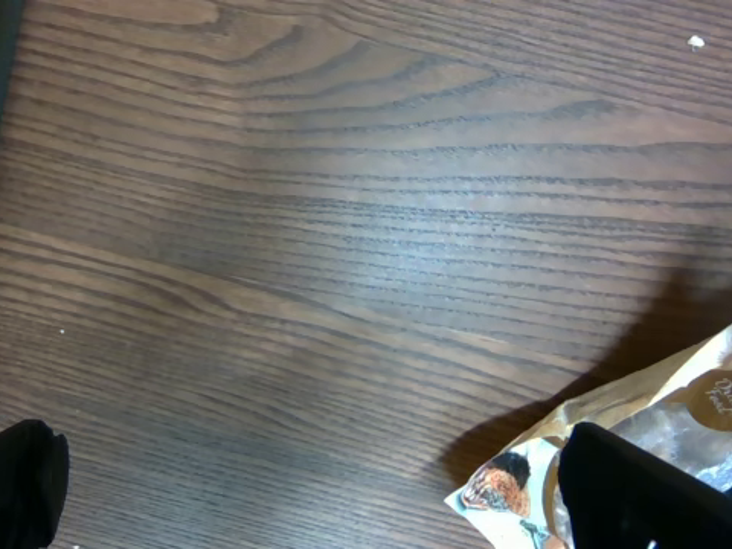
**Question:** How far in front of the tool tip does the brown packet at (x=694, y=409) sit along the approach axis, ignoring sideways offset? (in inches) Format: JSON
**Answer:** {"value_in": 3.3}

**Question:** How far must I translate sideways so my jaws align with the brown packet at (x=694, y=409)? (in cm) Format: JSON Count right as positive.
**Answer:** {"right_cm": 16.0}

